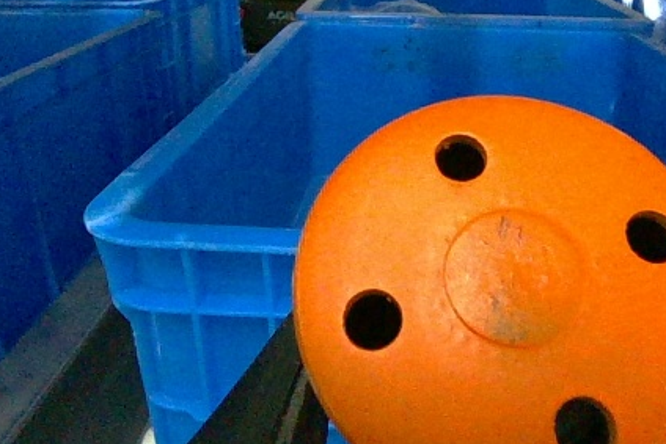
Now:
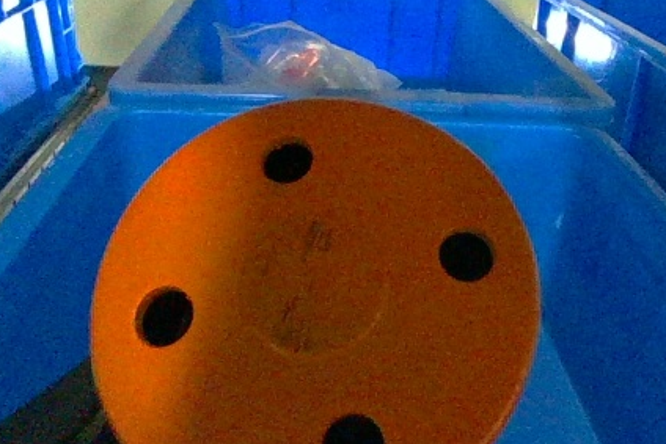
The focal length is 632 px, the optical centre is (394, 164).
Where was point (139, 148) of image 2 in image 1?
[316, 49]
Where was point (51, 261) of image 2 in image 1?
[281, 81]
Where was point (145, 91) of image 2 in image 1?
[320, 14]
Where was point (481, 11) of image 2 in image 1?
out of view
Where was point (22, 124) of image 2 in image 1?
[210, 83]
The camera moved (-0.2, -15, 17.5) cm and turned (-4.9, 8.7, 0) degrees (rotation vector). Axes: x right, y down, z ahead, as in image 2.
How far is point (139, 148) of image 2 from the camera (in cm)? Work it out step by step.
Same point in image 1: (316, 49)
Lens distortion: small
With the camera's turn undone = (316, 49) rotated by (4.9, -8.7, 0) degrees = (213, -13)
Parallax in y = -13 − 148 = -161 px
Pixels from centre = -13 − 164 = -177 px
Depth = (focal length × move down − pixels from centre × move ahead) / parallax = (632 × (-15) − (-177) × 17.5) / (-161) = (-9480 − (-3097.5)) / (-161) = -6382.5 / (-161) = 39.6 cm
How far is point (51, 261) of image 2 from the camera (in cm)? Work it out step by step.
Same point in image 1: (281, 81)
Lens distortion: small
With the camera's turn undone = (281, 81) rotated by (4.9, -8.7, 0) degrees = (176, 21)
Parallax in y = 21 − 261 = -240 px
Pixels from centre = 21 − 164 = -143 px
Depth = (focal length × move down − pixels from centre × move ahead) / parallax = (632 × (-15) − (-143) × 17.5) / (-240) = (-9480 − (-2502.5)) / (-240) = -6977.5 / (-240) = 29.1 cm
